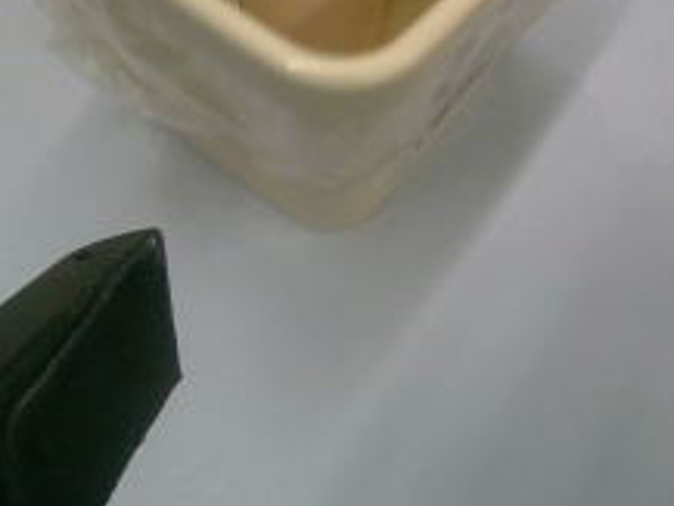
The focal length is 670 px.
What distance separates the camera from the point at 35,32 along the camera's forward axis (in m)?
0.320

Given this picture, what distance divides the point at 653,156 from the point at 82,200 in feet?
0.869

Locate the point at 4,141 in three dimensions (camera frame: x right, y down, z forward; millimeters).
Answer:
(-143, -49, 304)

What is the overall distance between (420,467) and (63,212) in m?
0.183

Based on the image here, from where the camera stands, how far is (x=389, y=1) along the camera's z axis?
0.314 metres

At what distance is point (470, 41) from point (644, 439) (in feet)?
0.611

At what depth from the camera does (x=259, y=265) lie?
29.2 cm

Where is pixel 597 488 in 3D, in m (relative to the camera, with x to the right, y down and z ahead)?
(0.107, 0.097, 0.271)

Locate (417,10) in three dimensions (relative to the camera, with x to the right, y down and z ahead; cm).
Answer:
(3.9, -11.6, 31.3)

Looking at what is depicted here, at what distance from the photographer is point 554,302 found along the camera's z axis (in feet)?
0.959

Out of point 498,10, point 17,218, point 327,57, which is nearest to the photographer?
point 327,57

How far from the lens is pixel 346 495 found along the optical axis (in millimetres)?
268

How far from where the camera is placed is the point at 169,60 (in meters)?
0.196

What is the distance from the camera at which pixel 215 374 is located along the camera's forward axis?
11.00 inches

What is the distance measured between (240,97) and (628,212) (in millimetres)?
205

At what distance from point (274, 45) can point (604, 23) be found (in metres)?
0.245

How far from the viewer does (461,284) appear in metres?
0.293

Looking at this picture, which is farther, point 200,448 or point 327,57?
point 200,448

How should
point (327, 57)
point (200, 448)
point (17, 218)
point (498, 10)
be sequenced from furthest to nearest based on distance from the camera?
1. point (17, 218)
2. point (200, 448)
3. point (498, 10)
4. point (327, 57)

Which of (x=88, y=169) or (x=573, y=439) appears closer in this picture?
(x=573, y=439)

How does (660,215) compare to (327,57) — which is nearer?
(327,57)

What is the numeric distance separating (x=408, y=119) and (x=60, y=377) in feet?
0.512

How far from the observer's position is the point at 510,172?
1.013 feet
